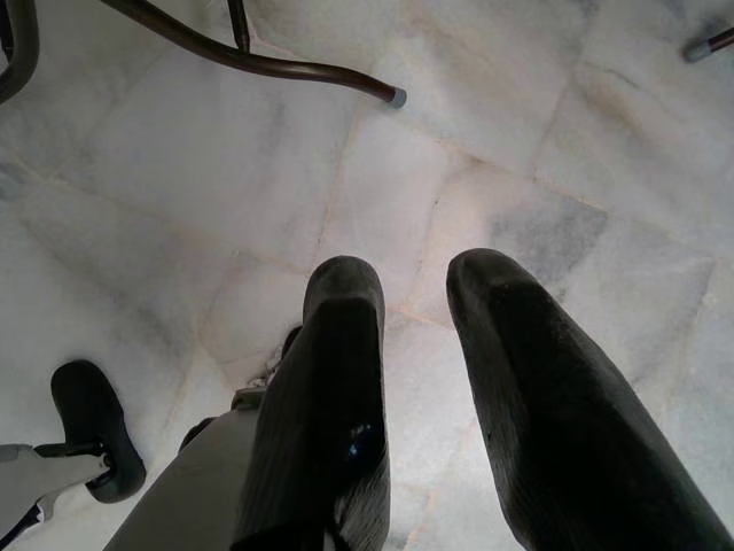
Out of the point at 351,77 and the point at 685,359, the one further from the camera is the point at 685,359.
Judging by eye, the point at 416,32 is 0.673 m from the camera.
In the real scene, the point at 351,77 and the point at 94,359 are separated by 0.517 m, point to point.
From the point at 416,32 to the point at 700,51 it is 0.434 m.
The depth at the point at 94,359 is 0.631 m.
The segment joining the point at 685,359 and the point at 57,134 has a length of 0.971 m.
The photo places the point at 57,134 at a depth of 0.637 m.
